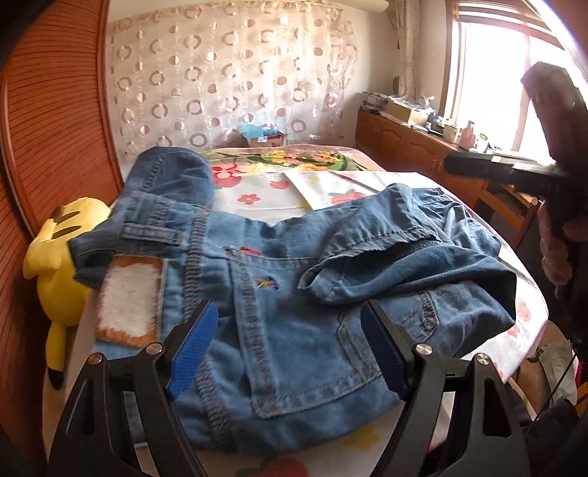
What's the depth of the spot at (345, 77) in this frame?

1.645 metres

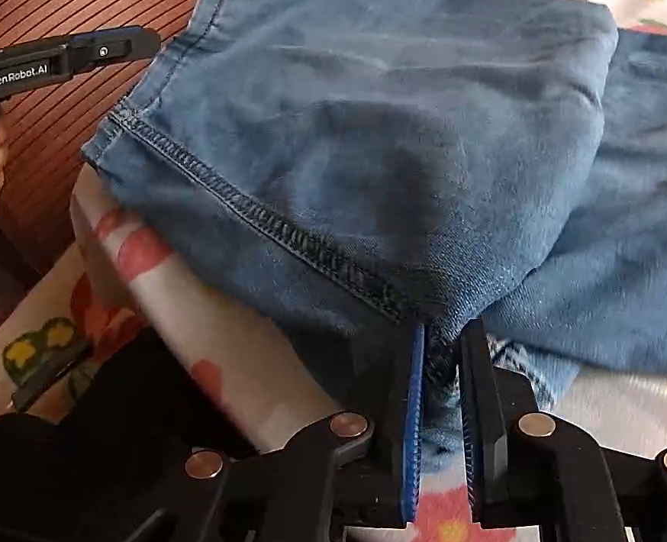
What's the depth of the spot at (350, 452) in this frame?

0.078 metres

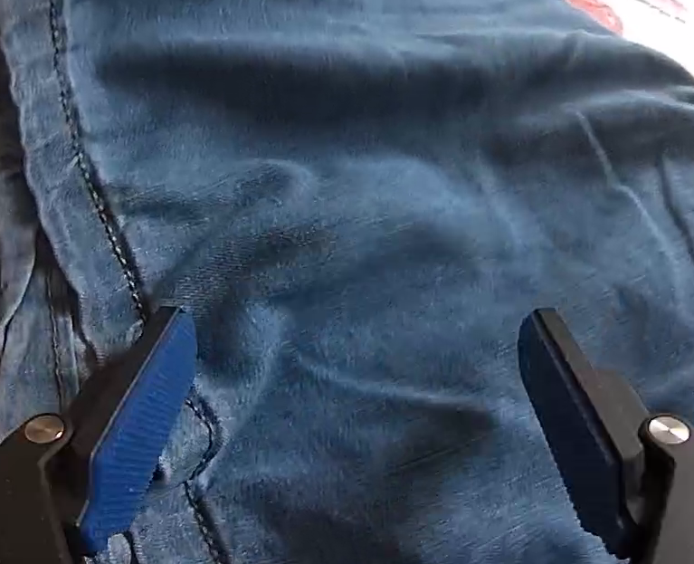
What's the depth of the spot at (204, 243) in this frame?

0.114 metres

